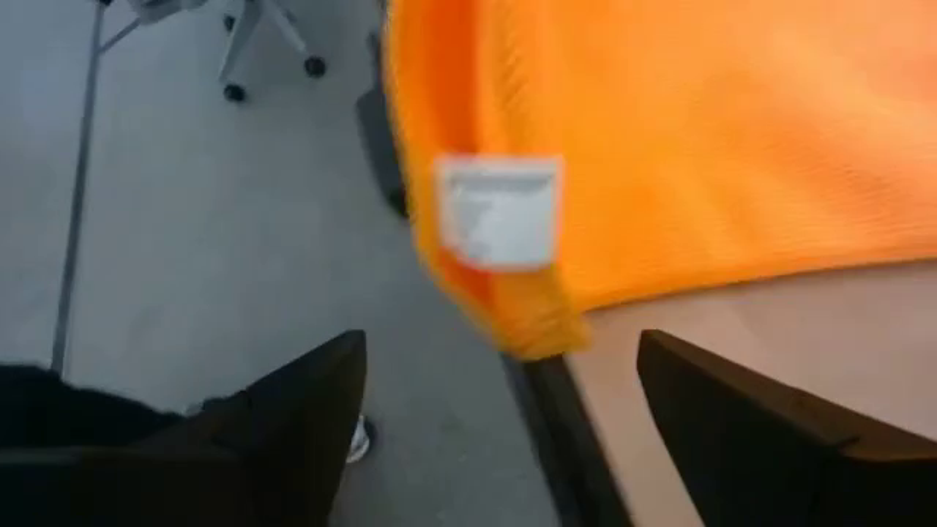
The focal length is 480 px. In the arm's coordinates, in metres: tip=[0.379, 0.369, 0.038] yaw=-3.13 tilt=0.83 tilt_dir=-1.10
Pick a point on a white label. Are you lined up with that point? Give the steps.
White label: at (498, 212)
Spot straight below the gripper: (566, 372)
Error right in the picture ≈ 0.007 m, ignoring height (the point only appears left of the landing spot because of the viewpoint)
Error up in the picture ≈ 0.022 m
Picture right, in the arm's axes = (cos(yaw), sin(yaw)) = (cos(-3.13), sin(-3.13)) = (-1.000, -0.012)
Picture up, in the arm's axes = (-sin(yaw), cos(yaw)) = (0.012, -1.000)
Move = error right × picture right + error up × picture up = 0.007 × (-1.000, -0.012) + 0.022 × (0.012, -1.000) = (-0.007, -0.022) m
Goal = tip + move = (0.379, 0.369) + (-0.007, -0.022) = (0.372, 0.347) m
Length of the move = √((-0.007)² + (-0.022)²) = 0.023 m
Lined up (within 0.02 m)? 0.023 ≥ 0.02, so no
